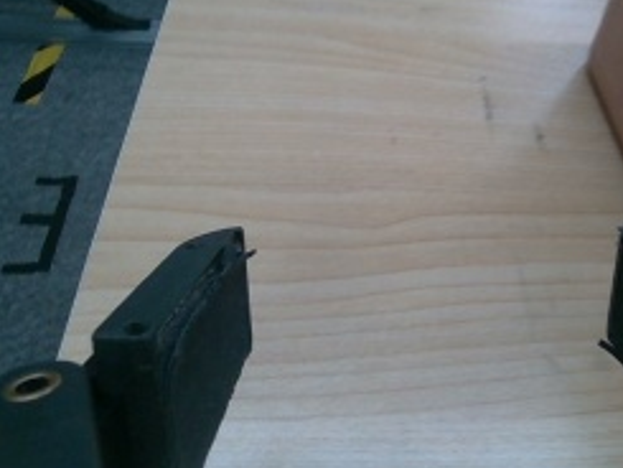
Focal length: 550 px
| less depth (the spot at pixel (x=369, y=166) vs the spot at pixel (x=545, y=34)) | spot at pixel (x=369, y=166) |
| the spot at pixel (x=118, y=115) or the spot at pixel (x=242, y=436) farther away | spot at pixel (x=118, y=115) |
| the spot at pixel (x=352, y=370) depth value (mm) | 167 |
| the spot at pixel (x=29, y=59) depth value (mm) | 1284 |
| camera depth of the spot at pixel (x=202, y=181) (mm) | 212 |
